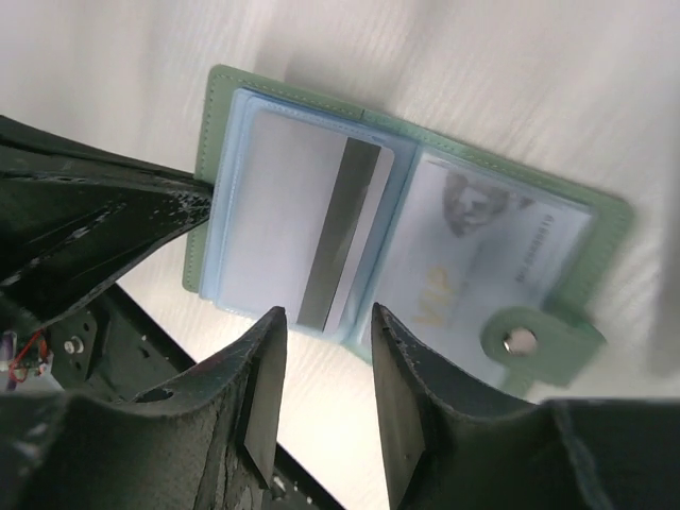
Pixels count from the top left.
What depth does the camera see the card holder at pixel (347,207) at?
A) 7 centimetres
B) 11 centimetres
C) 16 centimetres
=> C) 16 centimetres
